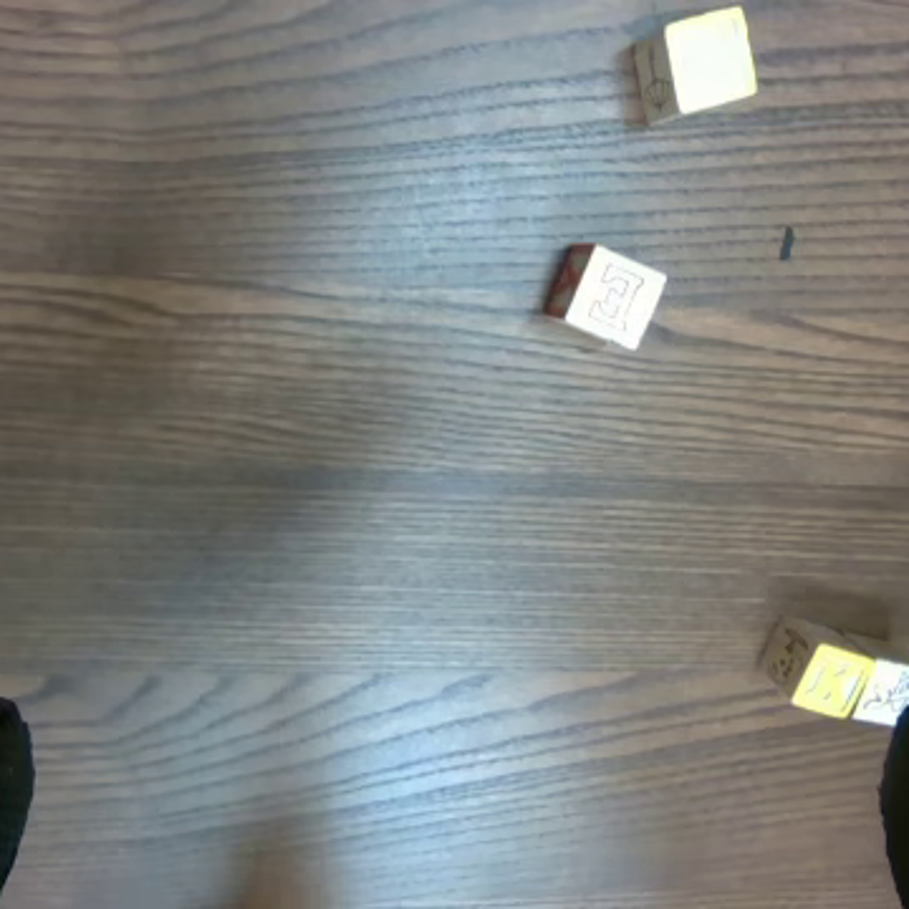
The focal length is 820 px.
How much higher or lower than the tool line is the small yellow-and-cream wooden letter cube at (698, 64), as seen by the wrist camera? (in centimeters) Answer in JSON. Use signs: + is up.
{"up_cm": 7.0}
I'm aiming for the small yellow-and-cream wooden letter cube at (698, 64): left or right from here? Answer in JSON.
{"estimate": "right"}
Approach-axis distance from fingertips to the small yellow-and-cream wooden letter cube at (698, 64), please. (in centimeters) Answer in JSON.
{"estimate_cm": 24.5}
